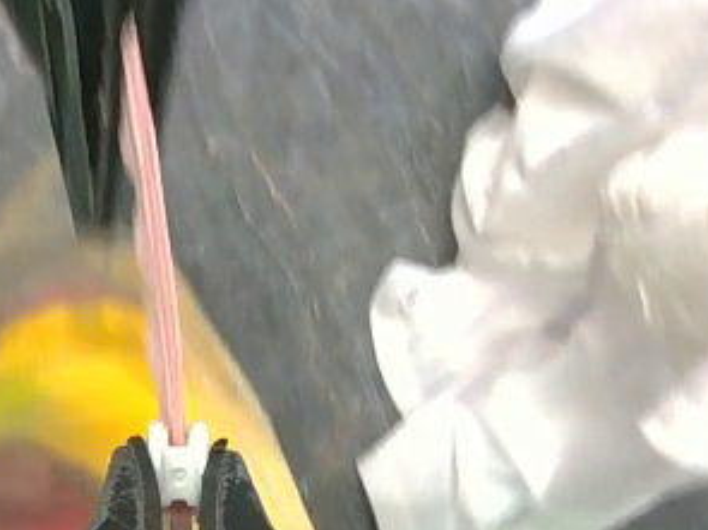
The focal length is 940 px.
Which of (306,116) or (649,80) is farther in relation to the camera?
(306,116)

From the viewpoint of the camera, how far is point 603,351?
48.9 cm

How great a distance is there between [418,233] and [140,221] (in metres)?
0.41

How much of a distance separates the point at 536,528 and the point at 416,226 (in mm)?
180

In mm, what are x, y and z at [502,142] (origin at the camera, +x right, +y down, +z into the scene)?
(76, -63, 518)

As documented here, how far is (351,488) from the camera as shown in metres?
0.49

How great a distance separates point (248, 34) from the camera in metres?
0.55

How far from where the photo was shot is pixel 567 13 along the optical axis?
0.59 metres

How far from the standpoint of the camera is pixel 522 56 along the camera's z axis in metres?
0.52

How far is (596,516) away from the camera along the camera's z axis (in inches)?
18.78

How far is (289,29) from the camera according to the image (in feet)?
1.86

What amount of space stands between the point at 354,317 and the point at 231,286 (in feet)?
0.23

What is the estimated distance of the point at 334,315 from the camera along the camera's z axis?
1.698 ft

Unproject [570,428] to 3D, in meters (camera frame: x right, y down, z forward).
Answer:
(0.105, 0.081, 0.479)

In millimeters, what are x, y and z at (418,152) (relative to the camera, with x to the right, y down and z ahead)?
(36, -66, 576)

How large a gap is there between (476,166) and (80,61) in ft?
1.34

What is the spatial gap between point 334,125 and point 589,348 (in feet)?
0.62

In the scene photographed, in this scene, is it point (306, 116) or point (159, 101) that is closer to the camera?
point (159, 101)

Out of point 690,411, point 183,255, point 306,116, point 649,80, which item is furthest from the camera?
point 306,116

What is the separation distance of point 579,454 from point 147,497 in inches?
15.06

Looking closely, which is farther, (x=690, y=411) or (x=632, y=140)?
(x=632, y=140)

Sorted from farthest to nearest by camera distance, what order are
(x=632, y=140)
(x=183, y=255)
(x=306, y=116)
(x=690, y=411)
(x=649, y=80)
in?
(x=306, y=116)
(x=183, y=255)
(x=649, y=80)
(x=632, y=140)
(x=690, y=411)

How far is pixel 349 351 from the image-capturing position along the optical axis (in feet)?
1.69
